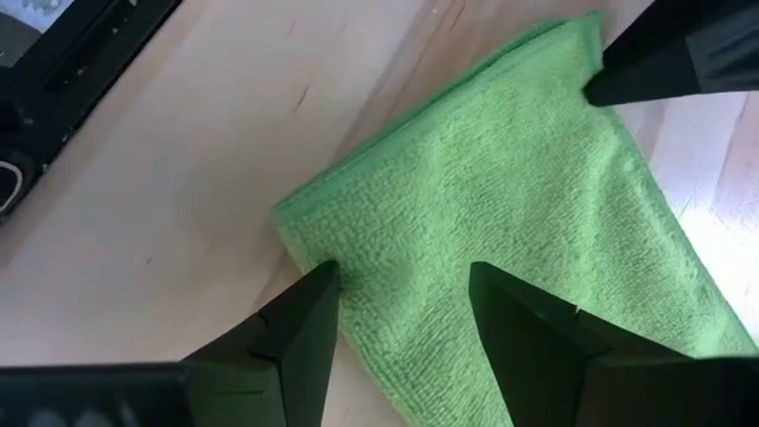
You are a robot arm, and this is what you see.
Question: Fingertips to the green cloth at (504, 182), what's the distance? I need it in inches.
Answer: Approximately 2.2 inches

